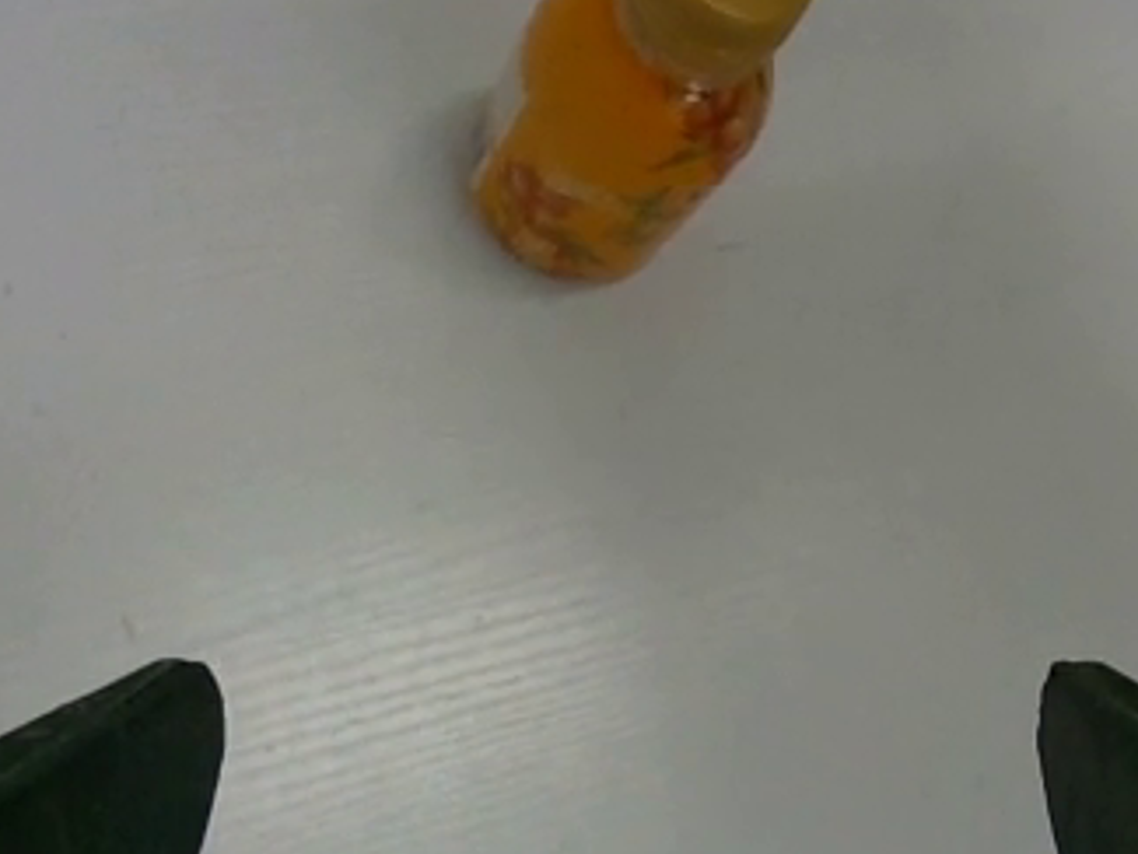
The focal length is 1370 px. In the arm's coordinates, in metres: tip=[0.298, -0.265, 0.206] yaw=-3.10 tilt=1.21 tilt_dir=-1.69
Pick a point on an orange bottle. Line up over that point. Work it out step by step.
Orange bottle: pixel (600, 120)
Spot straight below the gripper: (324, 835)
Offset right in the image ≈ 0.040 m
Offset up in the image ≈ 0.158 m
Image right, in the arm's axes = (cos(yaw), sin(yaw)) = (cos(-3.10), sin(-3.10)) = (-0.999, -0.042)
Image up, in the arm's axes = (-sin(yaw), cos(yaw)) = (0.042, -0.999)
Move = offset right × image right + offset up × image up = 0.040 × (-0.999, -0.042) + 0.158 × (0.042, -0.999) = (-0.033, -0.160) m
New position = tip + move = (0.298, -0.265) + (-0.033, -0.160) = (0.265, -0.425) m
Distance to move = √((-0.033)² + (-0.160)²) = 0.163 m
Lined up before moving (within 0.02 m)? 0.163 ≥ 0.02, so no
